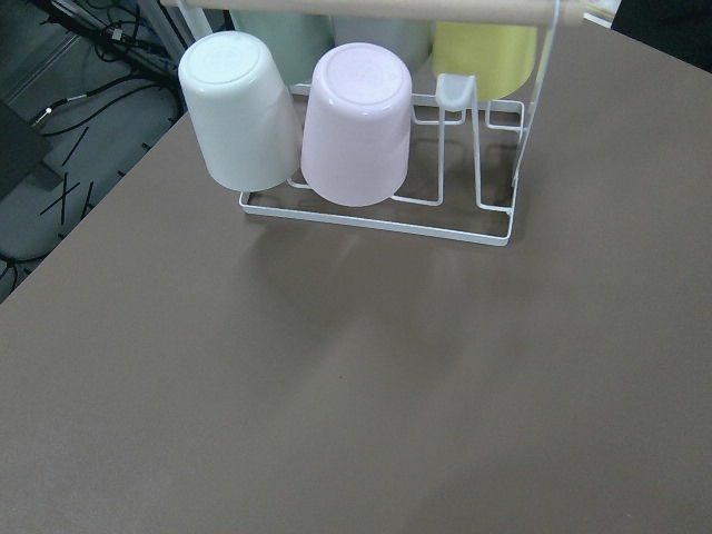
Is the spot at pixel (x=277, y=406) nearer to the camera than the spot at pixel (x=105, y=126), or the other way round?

spot at pixel (x=277, y=406)

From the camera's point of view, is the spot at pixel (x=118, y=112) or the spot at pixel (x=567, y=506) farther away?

spot at pixel (x=118, y=112)

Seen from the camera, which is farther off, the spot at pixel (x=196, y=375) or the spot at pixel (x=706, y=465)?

spot at pixel (x=196, y=375)

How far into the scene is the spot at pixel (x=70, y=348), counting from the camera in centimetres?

43.1

